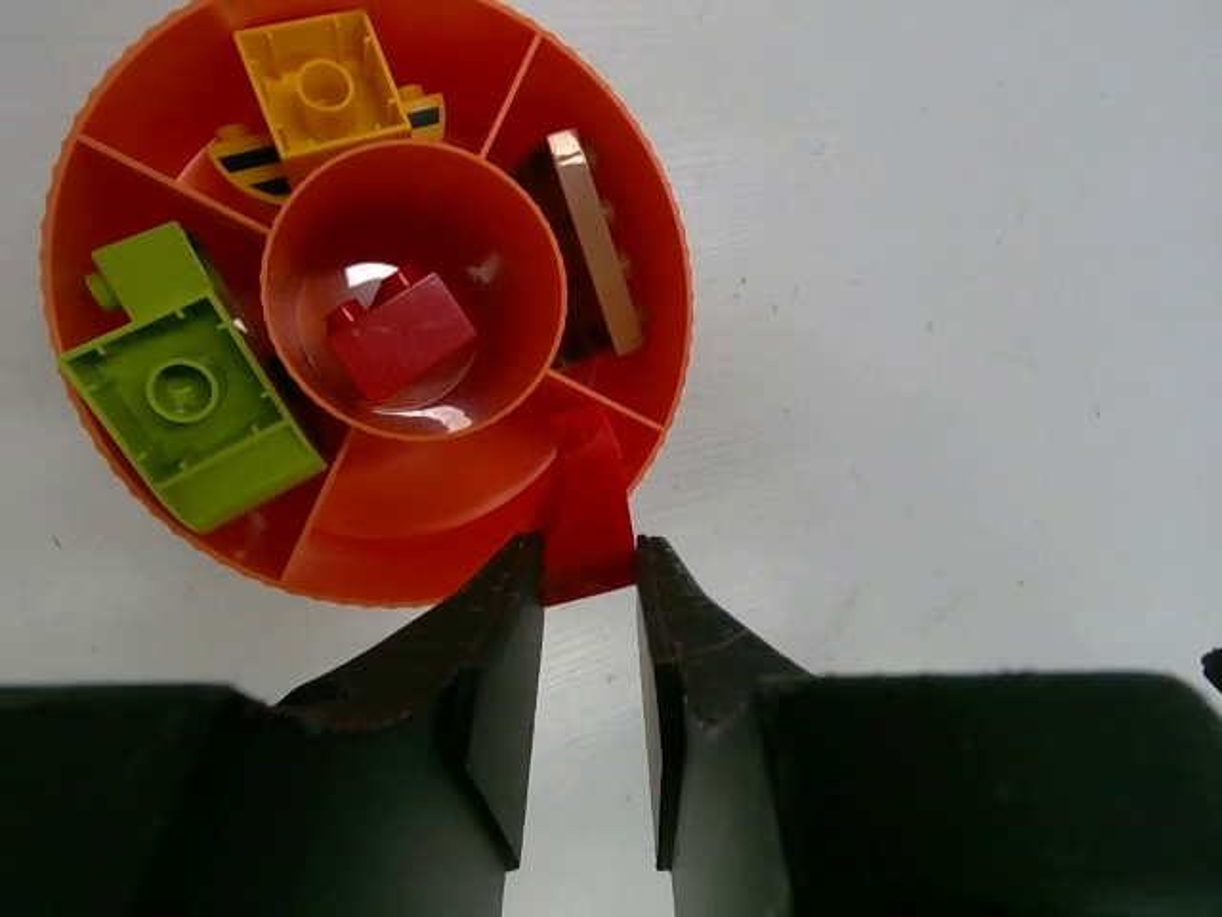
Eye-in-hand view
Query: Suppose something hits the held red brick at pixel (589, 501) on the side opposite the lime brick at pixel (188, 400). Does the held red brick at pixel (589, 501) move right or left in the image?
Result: left
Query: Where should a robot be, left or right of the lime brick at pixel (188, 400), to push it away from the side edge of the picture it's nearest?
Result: left
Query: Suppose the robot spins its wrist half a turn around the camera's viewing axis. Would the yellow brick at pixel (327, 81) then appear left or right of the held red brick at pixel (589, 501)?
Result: right
